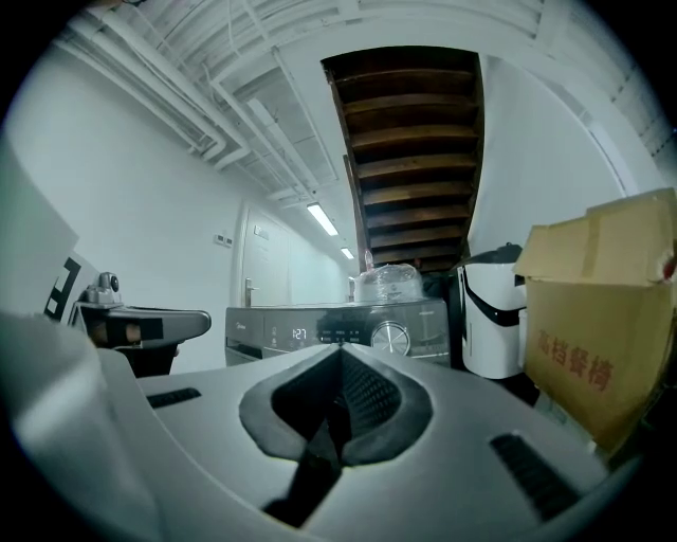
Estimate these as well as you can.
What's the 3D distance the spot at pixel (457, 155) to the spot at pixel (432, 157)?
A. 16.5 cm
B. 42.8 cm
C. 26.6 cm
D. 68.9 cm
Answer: C. 26.6 cm
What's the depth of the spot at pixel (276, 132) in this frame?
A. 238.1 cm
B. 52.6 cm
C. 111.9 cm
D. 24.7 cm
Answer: C. 111.9 cm
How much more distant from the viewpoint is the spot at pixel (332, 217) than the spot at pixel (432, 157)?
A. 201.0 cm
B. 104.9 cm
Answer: A. 201.0 cm
